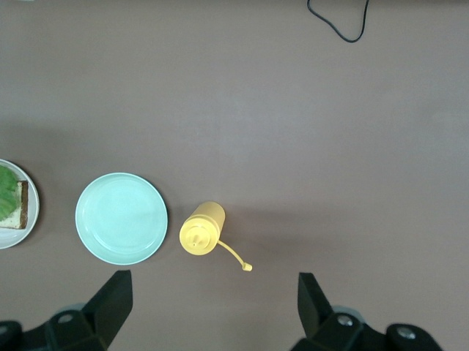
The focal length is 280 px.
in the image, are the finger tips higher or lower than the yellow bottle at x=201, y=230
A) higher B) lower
B
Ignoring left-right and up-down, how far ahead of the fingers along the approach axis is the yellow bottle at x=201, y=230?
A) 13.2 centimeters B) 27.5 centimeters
B
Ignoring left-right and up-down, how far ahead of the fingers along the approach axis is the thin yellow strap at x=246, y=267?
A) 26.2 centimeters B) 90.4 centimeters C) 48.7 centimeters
A
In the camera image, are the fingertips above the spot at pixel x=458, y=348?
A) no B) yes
B
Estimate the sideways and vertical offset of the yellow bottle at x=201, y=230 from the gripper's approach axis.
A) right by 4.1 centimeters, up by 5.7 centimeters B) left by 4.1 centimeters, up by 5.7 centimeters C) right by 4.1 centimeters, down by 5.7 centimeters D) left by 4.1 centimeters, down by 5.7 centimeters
D
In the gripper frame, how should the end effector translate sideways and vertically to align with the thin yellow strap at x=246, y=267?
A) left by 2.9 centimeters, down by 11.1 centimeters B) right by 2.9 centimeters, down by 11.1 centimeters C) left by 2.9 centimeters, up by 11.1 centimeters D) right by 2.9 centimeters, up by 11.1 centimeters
B
